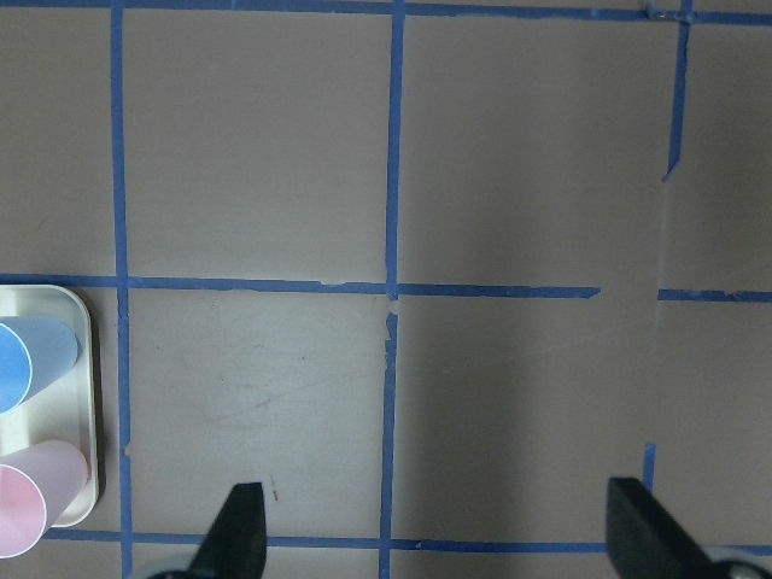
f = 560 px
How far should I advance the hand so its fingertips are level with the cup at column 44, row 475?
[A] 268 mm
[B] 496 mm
[A] 268 mm
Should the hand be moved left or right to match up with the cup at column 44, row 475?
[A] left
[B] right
[A] left
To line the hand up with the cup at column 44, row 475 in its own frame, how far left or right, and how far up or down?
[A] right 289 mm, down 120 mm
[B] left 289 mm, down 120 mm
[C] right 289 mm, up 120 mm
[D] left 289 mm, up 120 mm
[B] left 289 mm, down 120 mm
